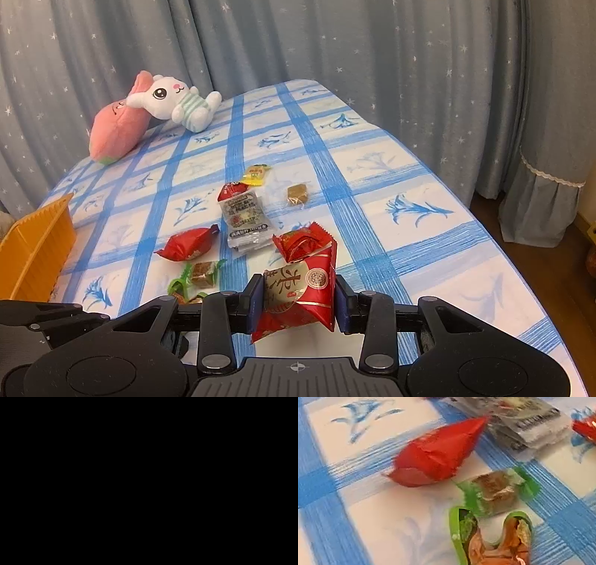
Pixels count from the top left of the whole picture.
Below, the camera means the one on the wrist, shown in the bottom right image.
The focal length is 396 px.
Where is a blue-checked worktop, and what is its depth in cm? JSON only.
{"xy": [308, 500], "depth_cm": 22.1}
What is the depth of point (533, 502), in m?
0.22
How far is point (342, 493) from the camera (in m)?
0.23
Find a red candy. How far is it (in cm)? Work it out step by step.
Position in the image: (439, 453)
Endpoints: (388, 474), (477, 441)
Size in the image = sqrt((477 - 388)^2 + (474 - 441)^2) = 95 px
Actual size: about 5.4 cm
Depth = focal length * actual size / size in the image = 396 * 5.4 / 95 = 22.5 cm
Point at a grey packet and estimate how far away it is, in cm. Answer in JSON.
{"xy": [513, 410], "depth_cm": 24.5}
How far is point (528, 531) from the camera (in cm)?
17.1
